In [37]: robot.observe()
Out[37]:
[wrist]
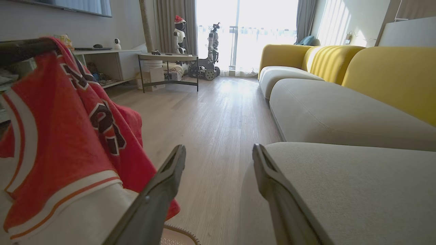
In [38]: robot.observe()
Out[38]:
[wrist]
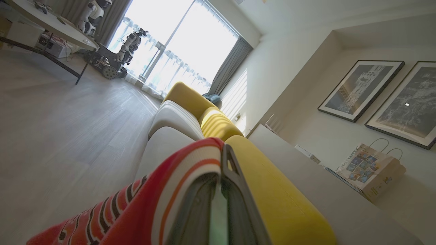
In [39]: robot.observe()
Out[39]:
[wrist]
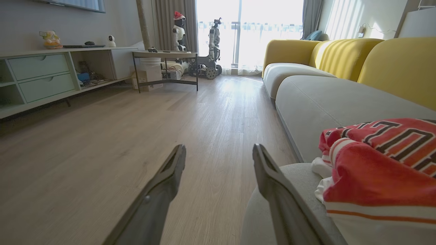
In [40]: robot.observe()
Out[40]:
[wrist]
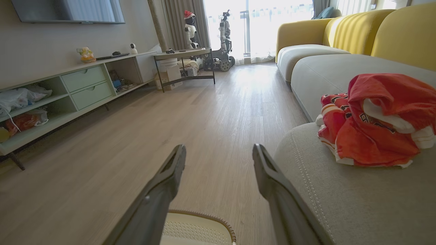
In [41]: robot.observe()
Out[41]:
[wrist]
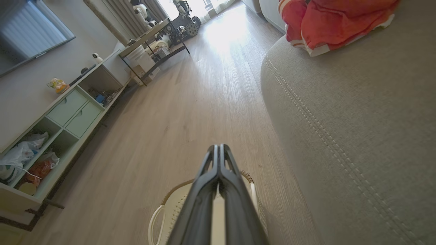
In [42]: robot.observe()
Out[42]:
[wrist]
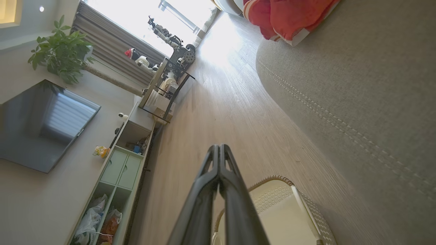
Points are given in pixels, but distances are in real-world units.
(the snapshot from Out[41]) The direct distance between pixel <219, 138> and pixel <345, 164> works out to sixty-six centimetres.
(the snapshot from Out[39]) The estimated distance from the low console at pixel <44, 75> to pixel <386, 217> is one hundred eighty-eight centimetres.
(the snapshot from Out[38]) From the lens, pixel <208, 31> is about three hundred sixty-one centimetres away.
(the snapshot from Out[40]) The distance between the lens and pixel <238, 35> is three hundred sixty-six centimetres.
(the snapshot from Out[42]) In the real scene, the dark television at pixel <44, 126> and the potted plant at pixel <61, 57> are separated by one hundred sixty-seven centimetres, point to point.
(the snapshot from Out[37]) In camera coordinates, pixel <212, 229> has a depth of sixty-two centimetres.
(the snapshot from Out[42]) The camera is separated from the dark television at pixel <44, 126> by one hundred eighty-five centimetres.
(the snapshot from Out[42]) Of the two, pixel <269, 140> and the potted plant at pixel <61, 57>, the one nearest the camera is pixel <269, 140>.
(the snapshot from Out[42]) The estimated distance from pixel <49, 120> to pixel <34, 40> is two hundred eight centimetres.
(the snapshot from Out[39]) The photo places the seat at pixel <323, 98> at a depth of seventy-eight centimetres.
